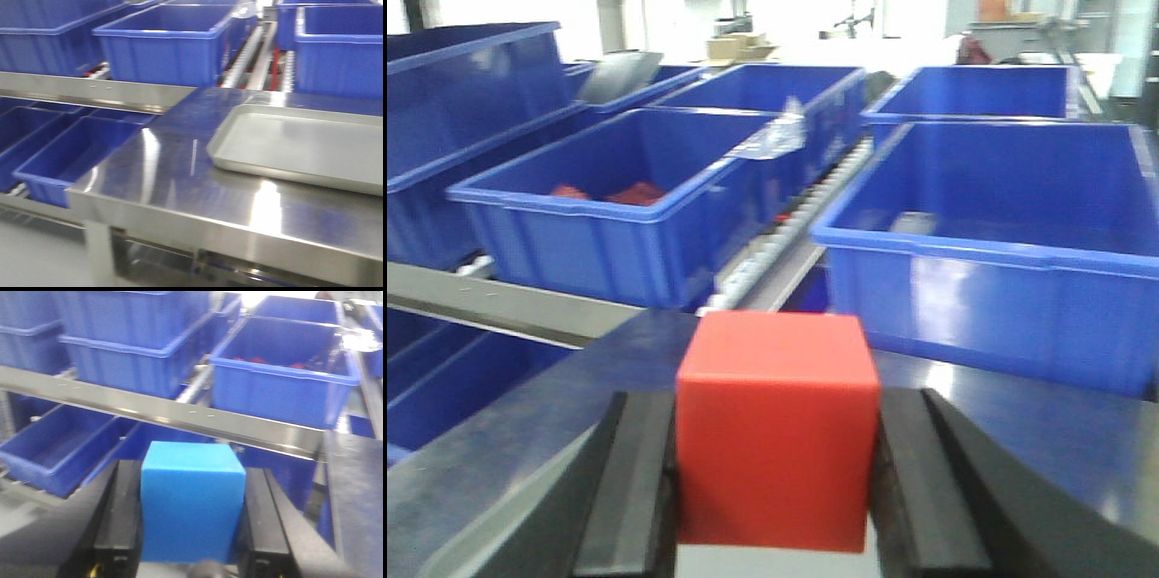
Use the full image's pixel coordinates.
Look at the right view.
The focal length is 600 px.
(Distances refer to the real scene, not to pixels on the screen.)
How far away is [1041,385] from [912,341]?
134 mm

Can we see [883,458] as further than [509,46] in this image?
No

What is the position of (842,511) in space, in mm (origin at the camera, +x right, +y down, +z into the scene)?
(13, 44, 109)

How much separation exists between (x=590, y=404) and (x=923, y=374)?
1.095 feet

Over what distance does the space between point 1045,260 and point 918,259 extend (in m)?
0.117

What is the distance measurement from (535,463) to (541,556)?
0.494 metres

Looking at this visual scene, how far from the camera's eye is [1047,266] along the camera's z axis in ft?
1.873

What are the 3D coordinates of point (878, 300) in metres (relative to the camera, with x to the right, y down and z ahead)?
(0.116, 0.036, 0.658)

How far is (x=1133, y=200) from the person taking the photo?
78.5 cm

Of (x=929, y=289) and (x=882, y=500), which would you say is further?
(x=929, y=289)

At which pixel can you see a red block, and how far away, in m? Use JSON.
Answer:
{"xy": [775, 426], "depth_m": 0.101}

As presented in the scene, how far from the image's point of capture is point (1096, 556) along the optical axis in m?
0.066

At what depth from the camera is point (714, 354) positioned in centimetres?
10.5

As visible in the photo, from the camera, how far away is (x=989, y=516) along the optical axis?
0.261 ft

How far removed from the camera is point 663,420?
10.5 cm

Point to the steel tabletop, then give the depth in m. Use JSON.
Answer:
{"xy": [570, 399], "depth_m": 0.602}

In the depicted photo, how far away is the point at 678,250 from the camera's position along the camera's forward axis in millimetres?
758

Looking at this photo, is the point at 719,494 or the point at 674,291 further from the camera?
the point at 674,291

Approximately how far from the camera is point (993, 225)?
990 mm
